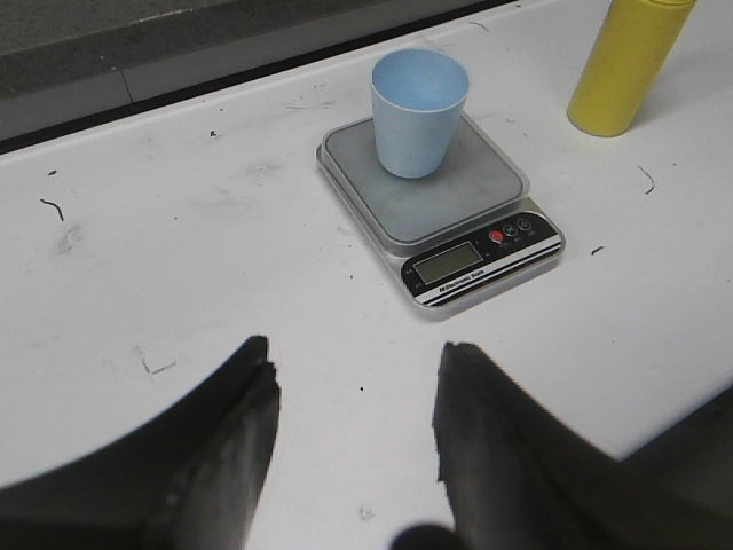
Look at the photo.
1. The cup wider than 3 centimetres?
yep
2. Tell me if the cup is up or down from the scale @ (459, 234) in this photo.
up
